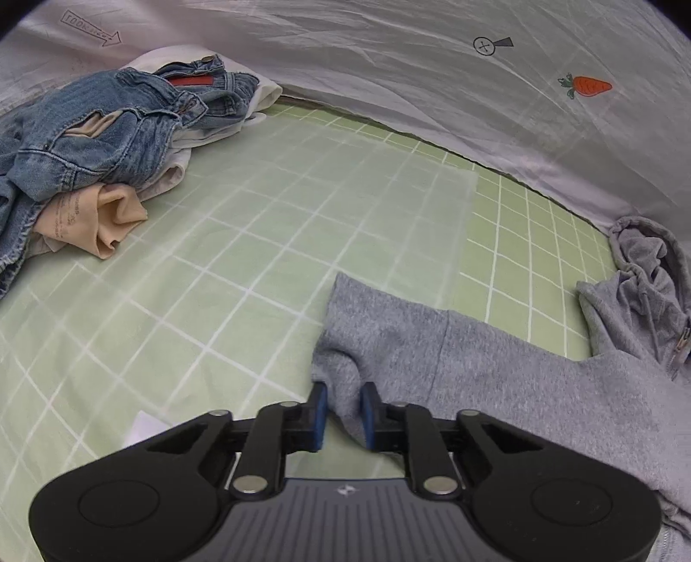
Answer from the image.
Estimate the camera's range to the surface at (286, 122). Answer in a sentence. Looking through the camera, the surface at (286, 122) is about 35.4cm away.
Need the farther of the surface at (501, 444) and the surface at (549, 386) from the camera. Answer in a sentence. Comparing how far the surface at (501, 444) and the surface at (549, 386) are from the camera, the farther is the surface at (549, 386).
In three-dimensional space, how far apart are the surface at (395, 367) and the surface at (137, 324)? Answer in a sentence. Taking depth into account, the surface at (395, 367) and the surface at (137, 324) are 16.3cm apart.
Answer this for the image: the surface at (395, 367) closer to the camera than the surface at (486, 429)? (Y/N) N
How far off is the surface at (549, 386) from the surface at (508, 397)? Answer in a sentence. distance from the surface at (508, 397) to the surface at (549, 386) is roughly 3.6cm
